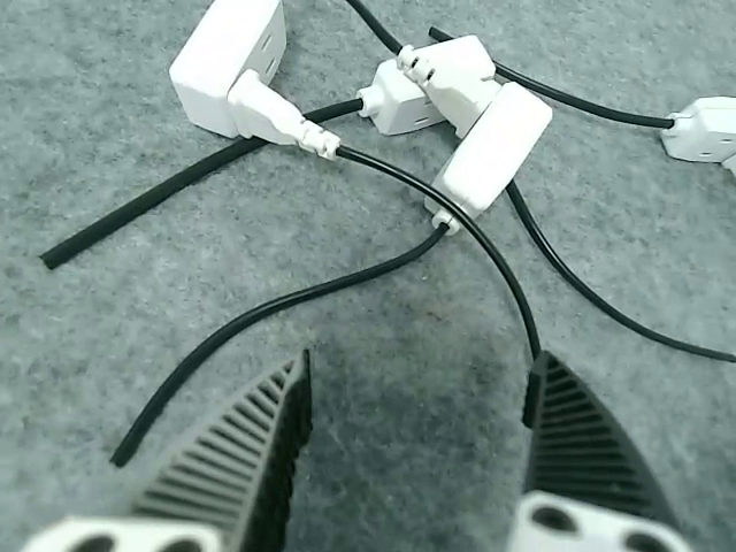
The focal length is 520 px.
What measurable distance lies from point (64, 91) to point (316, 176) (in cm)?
9.4

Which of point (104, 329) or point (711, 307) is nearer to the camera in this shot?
point (104, 329)

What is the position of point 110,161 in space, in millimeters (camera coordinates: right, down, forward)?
(-87, -40, 179)

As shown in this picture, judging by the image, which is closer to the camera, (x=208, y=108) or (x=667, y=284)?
(x=208, y=108)

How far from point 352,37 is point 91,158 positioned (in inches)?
5.13

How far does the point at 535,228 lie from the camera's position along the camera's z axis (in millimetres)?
209

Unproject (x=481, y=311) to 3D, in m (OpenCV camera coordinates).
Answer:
(0.043, 0.012, 0.194)

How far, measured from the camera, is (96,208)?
0.557 ft

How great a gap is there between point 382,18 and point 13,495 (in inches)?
9.49

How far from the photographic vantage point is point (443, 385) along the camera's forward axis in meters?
0.177

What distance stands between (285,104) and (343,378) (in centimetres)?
9.4

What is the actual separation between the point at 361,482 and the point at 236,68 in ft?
0.450

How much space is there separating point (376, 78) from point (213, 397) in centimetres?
13.6

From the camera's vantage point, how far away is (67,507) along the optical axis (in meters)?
0.133

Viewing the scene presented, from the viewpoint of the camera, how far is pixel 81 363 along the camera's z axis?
149 millimetres

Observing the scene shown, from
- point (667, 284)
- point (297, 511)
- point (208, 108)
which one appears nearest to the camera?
point (297, 511)

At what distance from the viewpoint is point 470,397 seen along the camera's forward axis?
0.178m

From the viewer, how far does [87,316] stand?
15.5 cm

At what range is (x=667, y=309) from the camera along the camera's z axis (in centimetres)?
22.2

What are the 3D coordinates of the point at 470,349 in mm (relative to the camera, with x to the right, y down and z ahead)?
(38, 25, 186)

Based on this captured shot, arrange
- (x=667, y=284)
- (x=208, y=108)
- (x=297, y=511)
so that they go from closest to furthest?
(x=297, y=511)
(x=208, y=108)
(x=667, y=284)

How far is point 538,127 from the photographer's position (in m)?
0.181

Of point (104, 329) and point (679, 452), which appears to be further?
point (679, 452)
